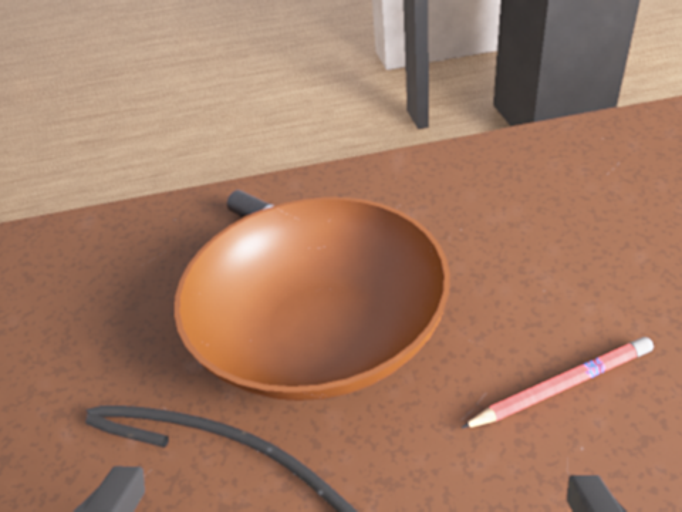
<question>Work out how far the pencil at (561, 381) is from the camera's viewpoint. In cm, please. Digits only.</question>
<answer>30.9</answer>
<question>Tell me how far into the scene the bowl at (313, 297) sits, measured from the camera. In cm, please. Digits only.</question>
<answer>38.1</answer>
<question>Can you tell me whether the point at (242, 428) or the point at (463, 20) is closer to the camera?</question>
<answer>point at (242, 428)</answer>
